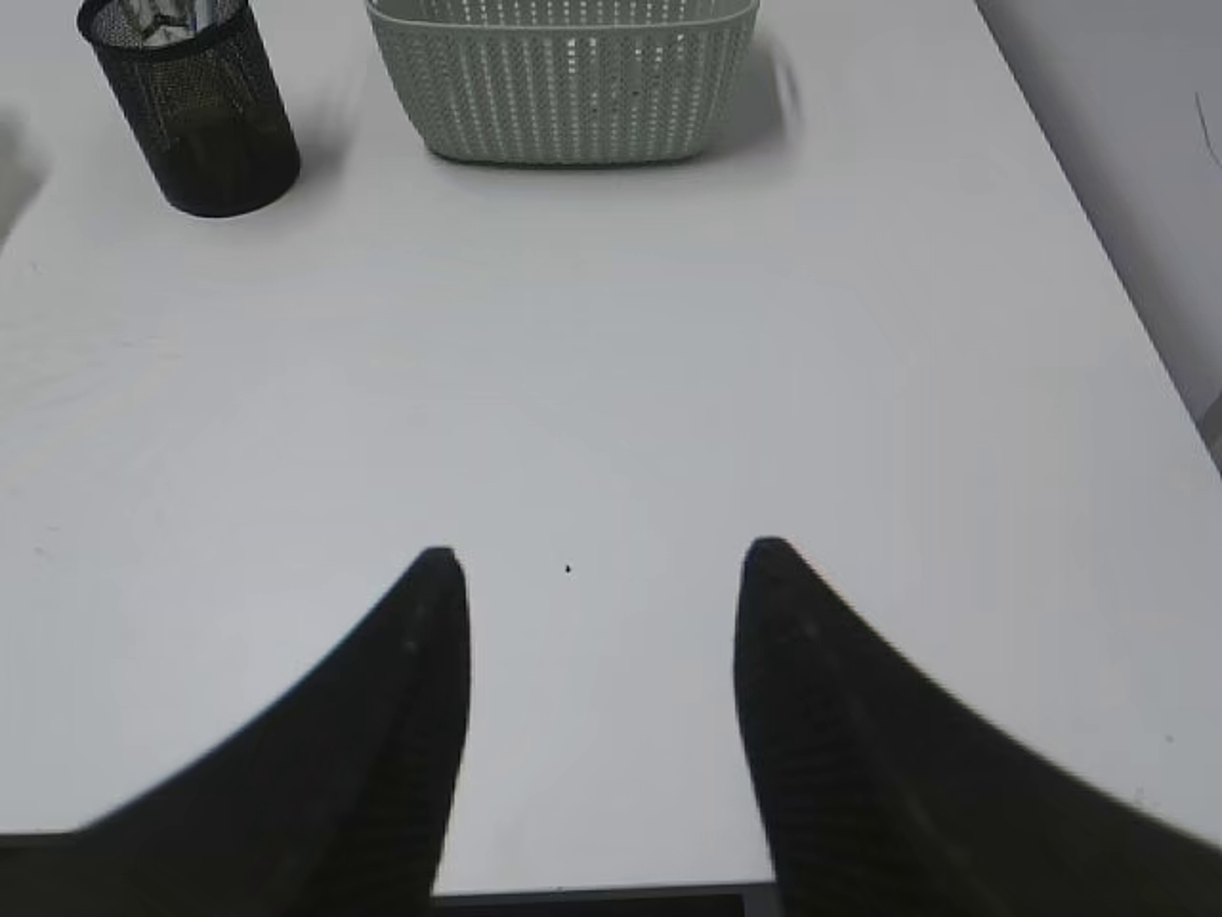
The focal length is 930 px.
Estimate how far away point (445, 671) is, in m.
0.102
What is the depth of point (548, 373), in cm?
44.0
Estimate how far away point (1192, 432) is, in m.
0.413
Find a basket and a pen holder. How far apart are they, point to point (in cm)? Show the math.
Basket: at (566, 77), depth ≈ 47.7 cm
Pen holder: at (189, 100), depth ≈ 46.5 cm
Difference in the image plane ≈ 18.5 cm
Depth difference = 47.7 - 46.5 = 1.2 cm
Distance = √(difference in the image plane² + depth difference²) = √(18.5² + 1.2²) = 18.5 cm
